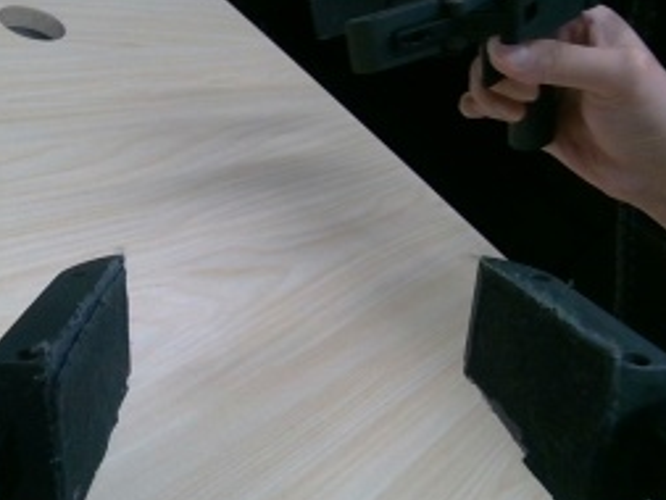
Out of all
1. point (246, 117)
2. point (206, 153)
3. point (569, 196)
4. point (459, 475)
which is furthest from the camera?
point (569, 196)

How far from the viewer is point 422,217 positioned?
1.592ft

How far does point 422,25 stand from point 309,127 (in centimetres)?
25.9

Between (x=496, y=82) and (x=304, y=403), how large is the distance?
0.644ft

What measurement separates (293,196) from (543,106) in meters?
0.17

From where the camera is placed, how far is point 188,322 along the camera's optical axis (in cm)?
29.2

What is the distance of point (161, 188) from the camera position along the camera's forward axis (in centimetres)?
35.5

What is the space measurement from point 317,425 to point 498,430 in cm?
12.4

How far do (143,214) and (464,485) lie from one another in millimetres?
233

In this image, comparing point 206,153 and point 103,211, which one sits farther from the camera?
point 206,153

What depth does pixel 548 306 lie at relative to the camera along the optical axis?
0.09 metres

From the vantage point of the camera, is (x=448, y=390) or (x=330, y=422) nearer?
(x=330, y=422)

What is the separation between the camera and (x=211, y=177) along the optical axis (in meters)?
0.39

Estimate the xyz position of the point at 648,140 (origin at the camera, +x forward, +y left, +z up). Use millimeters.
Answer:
(302, -151, 53)

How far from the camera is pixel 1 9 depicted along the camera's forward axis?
41.0 cm

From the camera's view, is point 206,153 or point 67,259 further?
point 206,153

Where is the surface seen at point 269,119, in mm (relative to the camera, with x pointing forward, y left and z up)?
(482, 55, 110)

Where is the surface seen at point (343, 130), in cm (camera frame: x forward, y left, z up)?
(53.1, -0.7, 10.9)

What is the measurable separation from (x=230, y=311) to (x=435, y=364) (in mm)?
136

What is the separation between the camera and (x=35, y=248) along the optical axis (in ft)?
0.90

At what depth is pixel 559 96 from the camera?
1.105 feet

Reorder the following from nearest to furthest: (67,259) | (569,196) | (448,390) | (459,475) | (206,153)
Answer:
(67,259) → (459,475) → (448,390) → (206,153) → (569,196)

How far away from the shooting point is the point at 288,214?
401 mm
